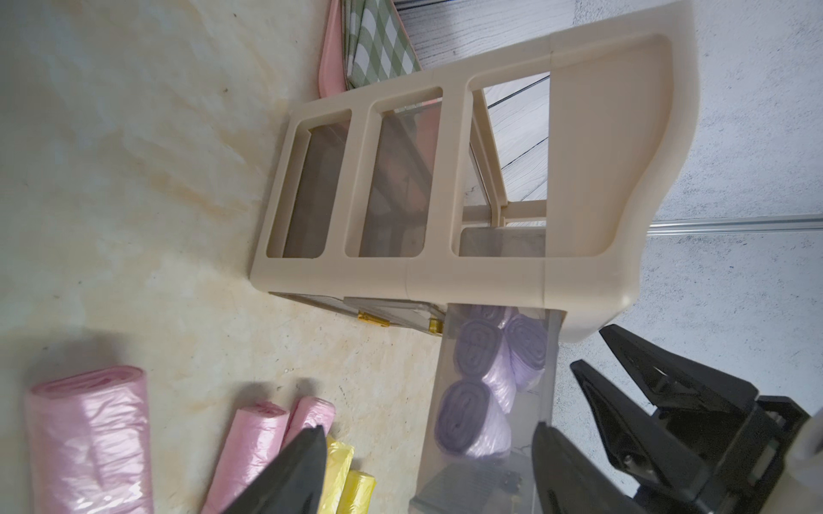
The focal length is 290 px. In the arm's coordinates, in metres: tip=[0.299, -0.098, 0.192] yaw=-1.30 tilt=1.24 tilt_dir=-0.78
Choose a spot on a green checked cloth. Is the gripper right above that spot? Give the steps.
Green checked cloth: at (378, 50)
Where the gripper would land: (147, 375)
Offset right in the picture ≈ 0.224 m
Offset up in the picture ≈ 0.314 m
Picture right, in the arm's axes = (cos(yaw), sin(yaw)) = (cos(-1.30), sin(-1.30)) = (0.267, -0.964)
Picture up, in the arm's axes = (-sin(yaw), cos(yaw)) = (0.964, 0.267)
Move = offset right · picture right + offset up · picture up = 0.224 · (0.267, -0.964) + 0.314 · (0.964, 0.267) = (0.363, -0.132) m
New position = tip + move = (0.299, -0.098) + (0.363, -0.132) = (0.662, -0.230) m
Distance to move = √(0.363² + (-0.132)²) = 0.386 m
Lined up (within 0.02 m)? 0.386 ≥ 0.02, so no
